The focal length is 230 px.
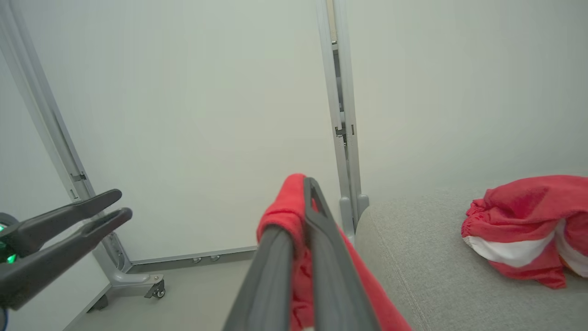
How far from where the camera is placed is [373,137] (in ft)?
2.524

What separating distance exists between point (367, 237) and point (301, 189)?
0.455 meters

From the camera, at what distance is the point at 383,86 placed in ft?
2.365

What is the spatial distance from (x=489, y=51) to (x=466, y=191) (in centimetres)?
50.3

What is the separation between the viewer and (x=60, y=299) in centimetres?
66.6

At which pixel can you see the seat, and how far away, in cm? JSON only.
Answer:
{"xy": [413, 239], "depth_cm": 40.0}

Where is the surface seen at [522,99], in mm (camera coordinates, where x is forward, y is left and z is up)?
(705, -748, 214)

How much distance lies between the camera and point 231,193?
2.801 ft

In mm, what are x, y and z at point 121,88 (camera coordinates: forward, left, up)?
(751, 583, 261)

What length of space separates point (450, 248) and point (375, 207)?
21.0 centimetres

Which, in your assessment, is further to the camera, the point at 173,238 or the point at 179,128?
the point at 173,238

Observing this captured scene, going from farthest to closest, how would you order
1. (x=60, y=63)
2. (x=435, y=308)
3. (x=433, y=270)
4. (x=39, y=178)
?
(x=60, y=63) > (x=39, y=178) > (x=433, y=270) > (x=435, y=308)

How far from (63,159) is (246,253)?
78.1cm

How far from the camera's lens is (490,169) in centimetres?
77.9

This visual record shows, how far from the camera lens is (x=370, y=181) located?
0.816m

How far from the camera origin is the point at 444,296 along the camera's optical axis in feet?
0.954

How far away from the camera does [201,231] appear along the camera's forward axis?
0.909 metres

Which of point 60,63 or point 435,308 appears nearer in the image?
point 435,308
